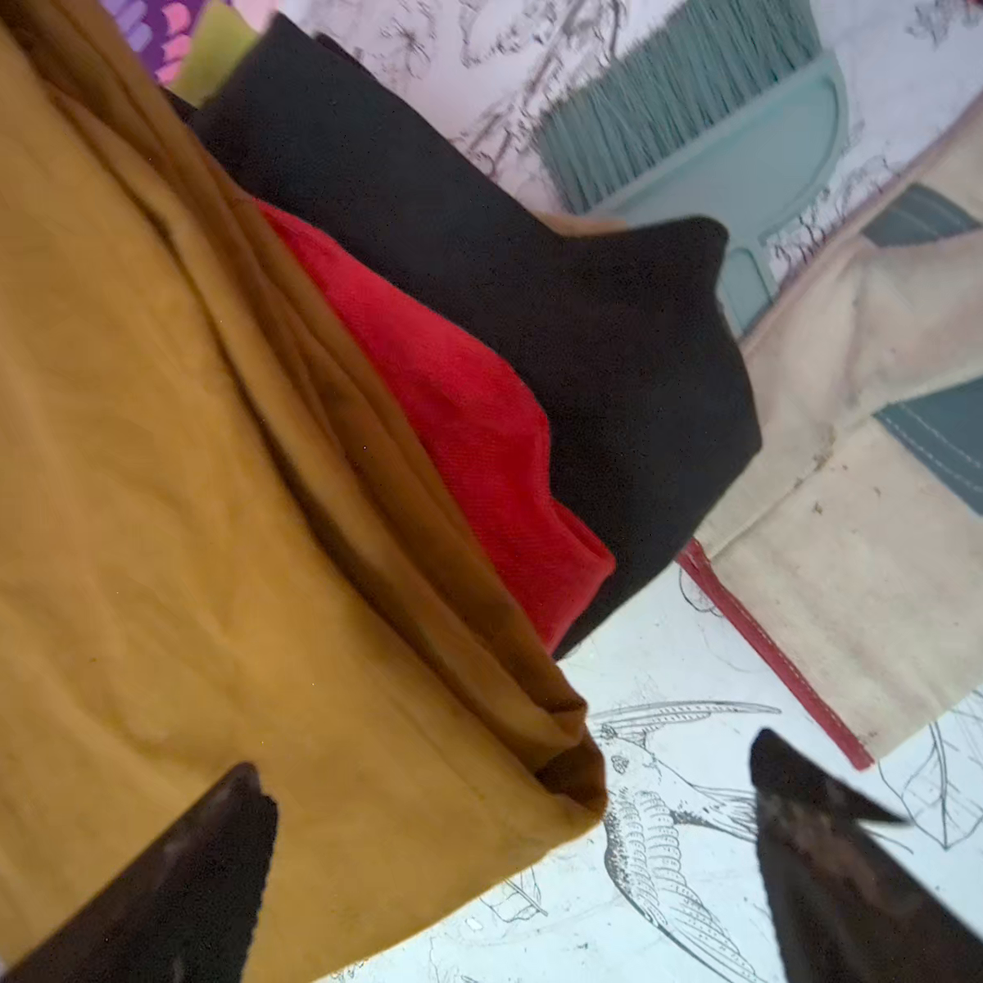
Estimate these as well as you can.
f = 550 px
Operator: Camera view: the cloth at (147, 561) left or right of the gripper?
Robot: Left.
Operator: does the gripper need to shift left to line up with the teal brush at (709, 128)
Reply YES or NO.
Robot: NO.
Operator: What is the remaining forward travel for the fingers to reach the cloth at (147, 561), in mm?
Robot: 69 millimeters.
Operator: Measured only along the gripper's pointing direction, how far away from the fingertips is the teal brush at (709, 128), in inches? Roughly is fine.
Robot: 9 inches.
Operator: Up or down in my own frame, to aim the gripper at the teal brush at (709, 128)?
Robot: Up.
